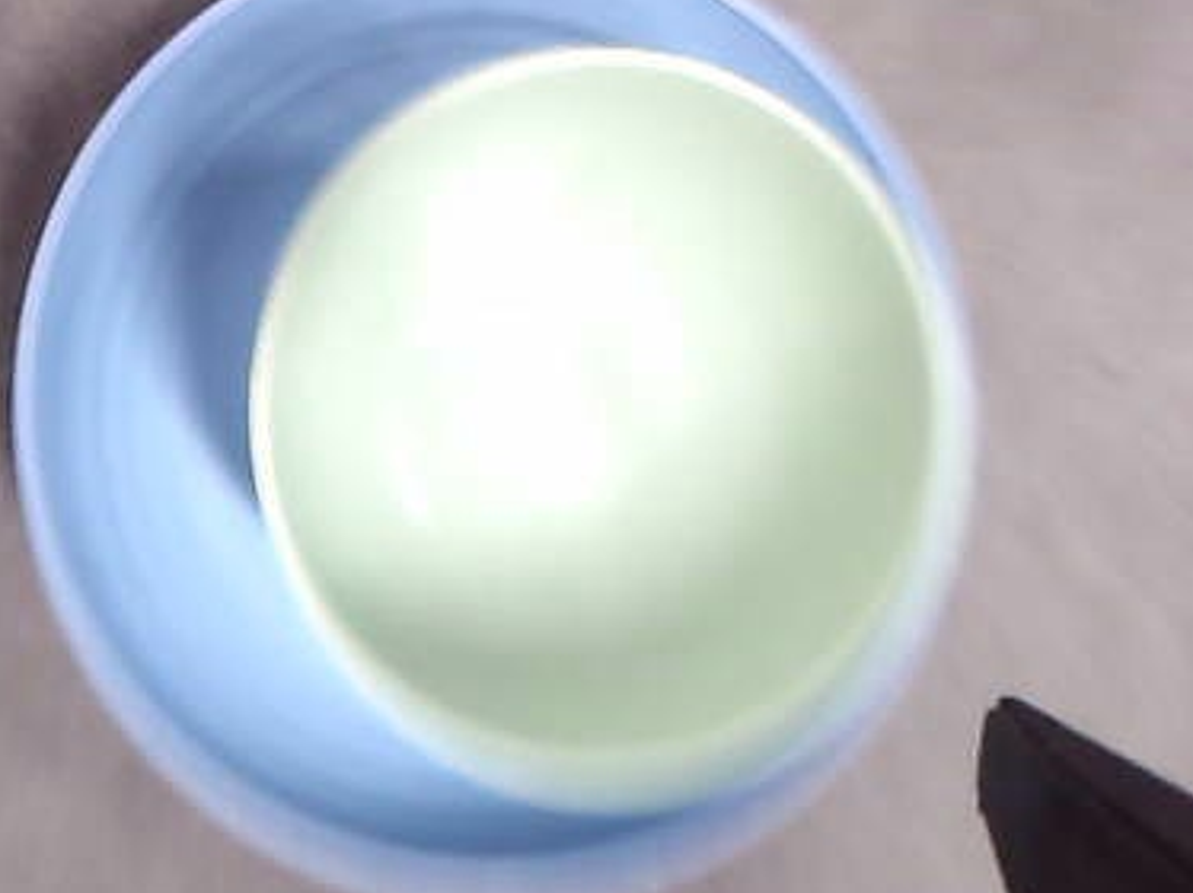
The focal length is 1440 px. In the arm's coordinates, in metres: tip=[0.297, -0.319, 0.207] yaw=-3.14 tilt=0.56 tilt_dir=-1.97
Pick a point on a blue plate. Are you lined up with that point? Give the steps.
Blue plate: pixel (196, 645)
Where the gripper would land: (254, 673)
Offset right in the image ≈ -0.012 m
Offset up in the image ≈ 0.005 m
Image right, in the arm's axes = (cos(yaw), sin(yaw)) = (cos(-3.14), sin(-3.14)) = (-1.000, -0.002)
Image up, in the arm's axes = (-sin(yaw), cos(yaw)) = (0.002, -1.000)
Move = offset right * image right + offset up * image up = -0.012 * (-1.000, -0.002) + 0.005 * (0.002, -1.000) = (0.012, -0.005) m
Goal = tip + move = (0.297, -0.319) + (0.012, -0.005) = (0.309, -0.324) m
Distance to move = sqrt(0.012^2 + (-0.005)^2) = 0.013 m
Lined up (within 0.02 m)? 0.013 < 0.02, so yes
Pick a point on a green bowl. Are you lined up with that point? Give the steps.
Green bowl: pixel (601, 413)
Where the gripper would land: (254, 673)
Offset right in the image ≈ 0.076 m
Offset up in the image ≈ 0.055 m
Image right, in the arm's axes = (cos(yaw), sin(yaw)) = (cos(-3.14), sin(-3.14)) = (-1.000, -0.002)
Image up, in the arm's axes = (-sin(yaw), cos(yaw)) = (0.002, -1.000)
Move = offset right * image right + offset up * image up = 0.076 * (-1.000, -0.002) + 0.055 * (0.002, -1.000) = (-0.076, -0.055) m
Goal = tip + move = (0.297, -0.319) + (-0.076, -0.055) = (0.221, -0.374) m
Distance to move = sqrt((-0.076)^2 + (-0.055)^2) = 0.094 m
Lined up (within 0.02 m)? 0.094 >= 0.02, so no
